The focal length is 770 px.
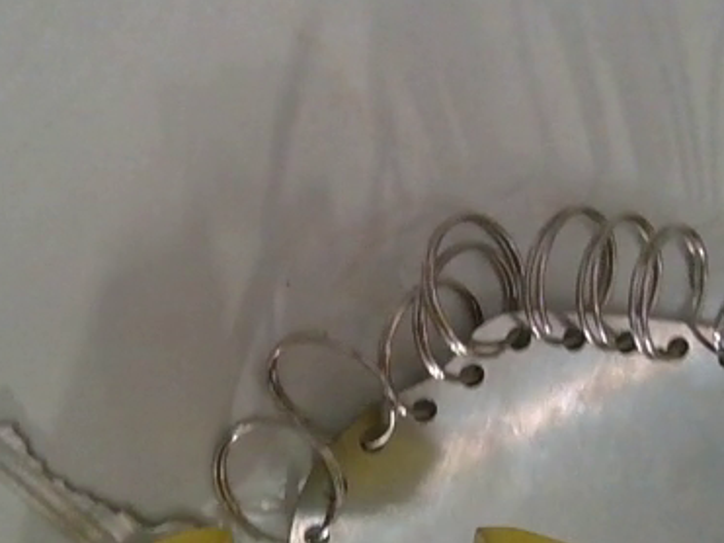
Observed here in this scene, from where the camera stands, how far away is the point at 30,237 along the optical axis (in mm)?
119

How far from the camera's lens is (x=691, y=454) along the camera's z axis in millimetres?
141

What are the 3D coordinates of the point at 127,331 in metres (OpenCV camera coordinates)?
(-0.038, 0.010, 0.123)

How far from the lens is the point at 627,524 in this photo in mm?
142

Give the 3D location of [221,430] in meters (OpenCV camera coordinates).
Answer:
(-0.024, 0.027, 0.128)

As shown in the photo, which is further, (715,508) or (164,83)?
(715,508)

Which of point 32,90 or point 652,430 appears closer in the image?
point 32,90

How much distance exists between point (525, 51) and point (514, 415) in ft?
0.201

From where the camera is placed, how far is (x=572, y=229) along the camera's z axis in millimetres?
130

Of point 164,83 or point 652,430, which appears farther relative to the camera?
point 652,430

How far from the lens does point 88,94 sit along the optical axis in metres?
0.116

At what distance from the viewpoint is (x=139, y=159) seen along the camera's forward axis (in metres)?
0.119

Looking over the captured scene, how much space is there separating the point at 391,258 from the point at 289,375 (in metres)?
0.026

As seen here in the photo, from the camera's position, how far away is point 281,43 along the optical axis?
0.391 ft

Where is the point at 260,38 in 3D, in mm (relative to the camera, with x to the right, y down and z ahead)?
(-16, -36, 118)

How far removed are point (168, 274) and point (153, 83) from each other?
0.098 ft

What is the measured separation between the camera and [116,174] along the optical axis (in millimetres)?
119

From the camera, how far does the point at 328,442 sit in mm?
130

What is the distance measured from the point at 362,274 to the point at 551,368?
37 mm

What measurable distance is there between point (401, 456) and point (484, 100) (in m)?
0.061
